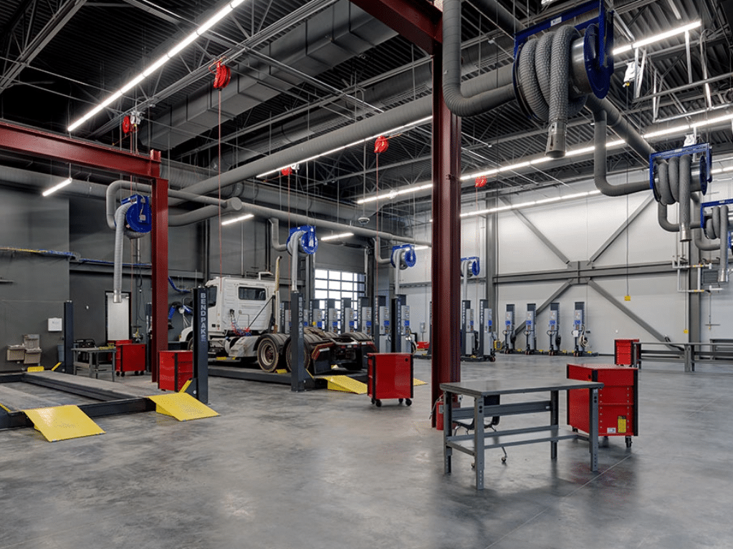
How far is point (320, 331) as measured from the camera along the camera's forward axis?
40.5 ft

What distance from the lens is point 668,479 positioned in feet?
16.1

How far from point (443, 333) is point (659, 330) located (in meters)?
16.7

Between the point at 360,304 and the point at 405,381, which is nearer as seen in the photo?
the point at 405,381

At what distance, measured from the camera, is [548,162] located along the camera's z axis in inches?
767

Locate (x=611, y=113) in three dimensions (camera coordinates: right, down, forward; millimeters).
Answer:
(4496, -2964, 9725)

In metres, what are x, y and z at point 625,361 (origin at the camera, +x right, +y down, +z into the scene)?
(7.73, 2.60, 15.85)

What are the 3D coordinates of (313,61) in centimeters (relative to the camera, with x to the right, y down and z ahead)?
(-106, -423, 1032)

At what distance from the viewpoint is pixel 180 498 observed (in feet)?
13.9

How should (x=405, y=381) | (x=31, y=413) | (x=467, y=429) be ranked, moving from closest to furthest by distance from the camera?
1. (x=467, y=429)
2. (x=31, y=413)
3. (x=405, y=381)

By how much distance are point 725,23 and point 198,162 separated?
646 inches

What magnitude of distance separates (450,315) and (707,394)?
6.80 m

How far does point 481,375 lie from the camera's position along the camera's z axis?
13735mm

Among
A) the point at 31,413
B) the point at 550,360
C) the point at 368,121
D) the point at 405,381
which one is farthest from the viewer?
the point at 550,360

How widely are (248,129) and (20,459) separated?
12055 mm

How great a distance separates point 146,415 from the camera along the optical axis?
25.8 feet

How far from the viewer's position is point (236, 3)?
25.5ft

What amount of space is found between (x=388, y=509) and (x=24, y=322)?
15071 mm

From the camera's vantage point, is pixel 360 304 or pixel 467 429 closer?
pixel 467 429

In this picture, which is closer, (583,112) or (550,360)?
(583,112)

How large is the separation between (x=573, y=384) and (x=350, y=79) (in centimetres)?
1061

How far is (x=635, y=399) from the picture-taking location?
6061mm

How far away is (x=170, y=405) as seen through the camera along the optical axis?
793cm
